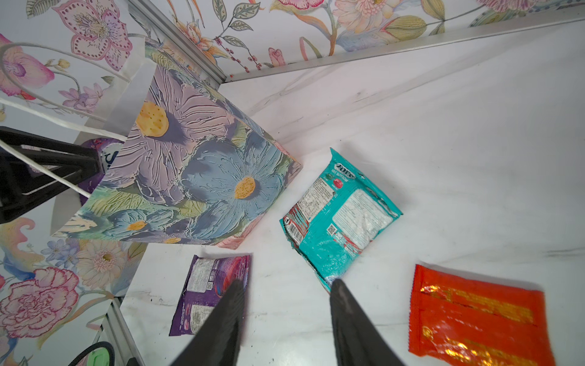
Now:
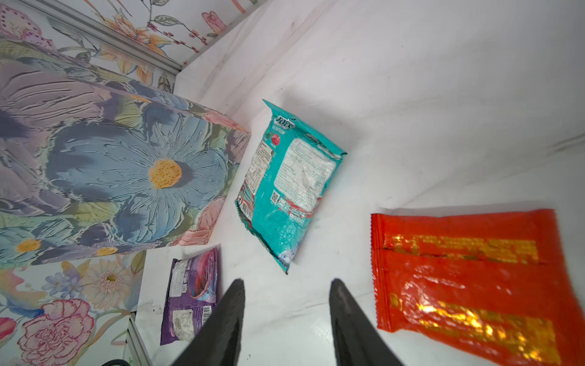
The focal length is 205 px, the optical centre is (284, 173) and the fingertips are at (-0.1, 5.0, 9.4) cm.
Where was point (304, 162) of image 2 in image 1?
[366, 210]
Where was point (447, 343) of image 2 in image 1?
out of view
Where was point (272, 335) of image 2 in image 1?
[301, 345]
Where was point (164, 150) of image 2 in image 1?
[251, 169]
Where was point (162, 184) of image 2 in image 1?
[239, 195]
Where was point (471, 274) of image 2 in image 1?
[488, 323]
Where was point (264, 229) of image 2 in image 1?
[315, 253]
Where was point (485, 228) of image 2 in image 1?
[500, 294]
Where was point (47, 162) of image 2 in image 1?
[187, 165]
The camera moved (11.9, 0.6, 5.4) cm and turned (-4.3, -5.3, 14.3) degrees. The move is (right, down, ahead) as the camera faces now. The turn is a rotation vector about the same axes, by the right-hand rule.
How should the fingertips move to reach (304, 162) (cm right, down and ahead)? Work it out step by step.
In image 1: (366, 210)
Lens distortion: small
Without the rotation = (366, 210) rotated by (4.3, 5.3, -14.3) degrees = (393, 171)
Disparity in x = 393 − 304 = 89 px
Pixels from centre = 393 − 284 = 109 px
Depth = (focal length × move right − pixels from centre × move ahead) / disparity = (205 × 11.9 − 109 × 5.4) / 89 = (2439.5 − 588.6) / 89 = 1850.9 / 89 = 20.8 cm
Right of the camera = (x − centre x) × depth / focal length = (304 − 284) × 20.8 / 205 = 2.0 cm
Down from the camera = (y − centre y) × depth / focal length = (162 − 173) × 20.8 / 205 = -1.1 cm
From the fingertips = (right, down, depth) − fingertips = (2.0, -1.1, 20.8) − (-0.1, 5.0, 9.4) = (2.1, -6.1, 11.4) cm
Between the fingers? no
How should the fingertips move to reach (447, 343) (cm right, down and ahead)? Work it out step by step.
In image 1: out of view, so can't triangulate
Depth ≈ 13.4 cm
Right of the camera ≈ 10.7 cm
Down from the camera ≈ 10.4 cm
From the fingertips = (right, down, depth) − fingertips = (10.7, 10.4, 13.4) − (-0.1, 5.0, 9.4) = (10.8, 5.4, 4.0) cm
Between the fingers? no
